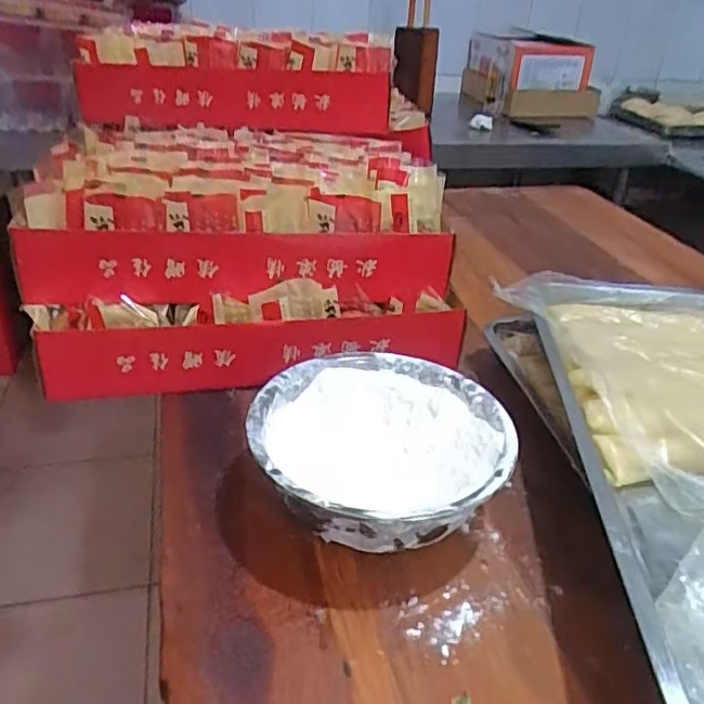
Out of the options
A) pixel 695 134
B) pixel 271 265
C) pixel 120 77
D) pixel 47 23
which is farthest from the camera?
pixel 695 134

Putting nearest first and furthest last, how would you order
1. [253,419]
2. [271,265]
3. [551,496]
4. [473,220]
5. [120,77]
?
[253,419]
[551,496]
[271,265]
[120,77]
[473,220]

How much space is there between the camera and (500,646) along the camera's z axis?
18.42 inches

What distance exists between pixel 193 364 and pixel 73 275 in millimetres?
203

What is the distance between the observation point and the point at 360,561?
528 mm

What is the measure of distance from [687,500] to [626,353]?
197mm

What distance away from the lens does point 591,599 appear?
504 millimetres

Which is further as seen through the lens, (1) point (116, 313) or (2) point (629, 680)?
(1) point (116, 313)

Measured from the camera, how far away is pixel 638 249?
1.25 metres

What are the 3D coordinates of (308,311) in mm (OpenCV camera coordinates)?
(-50, -46, 729)

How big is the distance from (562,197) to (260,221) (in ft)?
2.96

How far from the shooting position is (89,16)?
1485mm

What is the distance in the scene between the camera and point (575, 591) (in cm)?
51.4

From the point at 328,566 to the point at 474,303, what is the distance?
53.0cm

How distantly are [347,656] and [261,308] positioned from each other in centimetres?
36.5

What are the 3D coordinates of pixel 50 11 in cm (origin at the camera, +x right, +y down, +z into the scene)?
(-69.2, -78.1, 148.0)

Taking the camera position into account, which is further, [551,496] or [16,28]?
[16,28]

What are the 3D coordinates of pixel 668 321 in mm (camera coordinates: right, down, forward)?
(367, -36, 747)

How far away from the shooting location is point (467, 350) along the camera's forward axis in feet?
2.76

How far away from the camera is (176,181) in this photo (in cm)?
72.1

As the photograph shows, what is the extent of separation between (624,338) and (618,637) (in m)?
0.34

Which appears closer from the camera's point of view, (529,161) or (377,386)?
(377,386)

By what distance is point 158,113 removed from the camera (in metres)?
0.99
